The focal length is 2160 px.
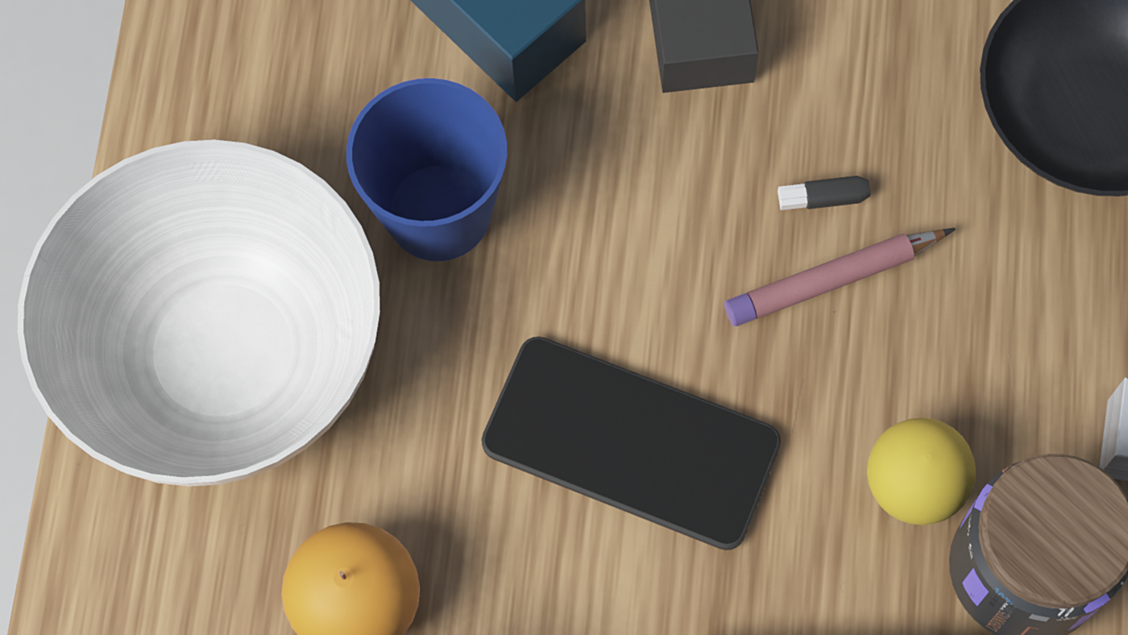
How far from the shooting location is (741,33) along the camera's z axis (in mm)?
1217

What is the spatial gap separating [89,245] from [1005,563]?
0.515 metres

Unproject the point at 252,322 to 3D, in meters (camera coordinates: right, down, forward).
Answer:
(-0.174, 0.003, 1.205)

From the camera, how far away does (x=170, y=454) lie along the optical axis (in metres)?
1.163

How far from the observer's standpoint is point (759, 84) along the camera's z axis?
1.251 metres

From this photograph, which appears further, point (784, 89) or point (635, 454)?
point (784, 89)

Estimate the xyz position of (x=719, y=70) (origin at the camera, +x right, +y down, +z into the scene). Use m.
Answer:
(0.088, -0.140, 1.229)

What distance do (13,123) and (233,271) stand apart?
88.4cm

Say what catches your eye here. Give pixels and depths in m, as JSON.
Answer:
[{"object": "jar", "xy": [1042, 547], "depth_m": 1.063}, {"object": "cup", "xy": [429, 165], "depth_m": 1.233}]

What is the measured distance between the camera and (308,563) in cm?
110.3

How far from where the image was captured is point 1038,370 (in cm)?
119.2

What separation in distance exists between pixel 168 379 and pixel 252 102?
17.3cm

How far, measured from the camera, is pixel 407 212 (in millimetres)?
1225

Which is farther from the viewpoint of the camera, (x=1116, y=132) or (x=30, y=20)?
(x=30, y=20)

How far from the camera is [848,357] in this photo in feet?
3.926

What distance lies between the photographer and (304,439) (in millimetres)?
1108

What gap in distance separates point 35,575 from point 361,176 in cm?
27.7

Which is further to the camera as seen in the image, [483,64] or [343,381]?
[483,64]
